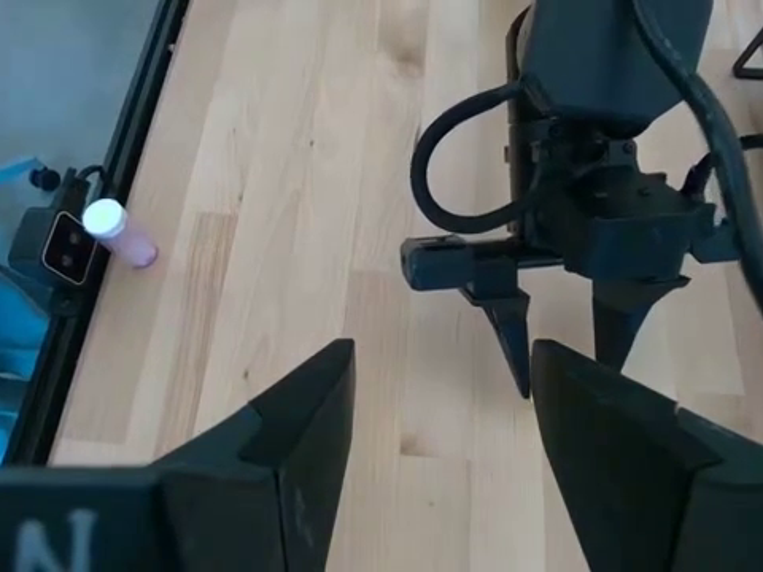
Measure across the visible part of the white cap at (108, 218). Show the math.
Physical size ≈ 2.8 cm
Endpoints: (83, 218), (126, 218)
Size in pixels = 126 − 83 = 43 px
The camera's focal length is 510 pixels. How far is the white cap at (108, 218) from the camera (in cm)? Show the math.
Depth = focal length × physical size ÷ size in pixels = 510 × 2.8 ÷ 43 = 33.2 cm
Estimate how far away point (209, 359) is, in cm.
36.6
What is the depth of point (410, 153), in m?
0.429
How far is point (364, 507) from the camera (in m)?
0.328
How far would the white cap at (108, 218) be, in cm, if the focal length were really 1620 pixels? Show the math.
Depth = focal length × physical size ÷ size in pixels = 1620 × 2.8 ÷ 43 = 105.5 cm
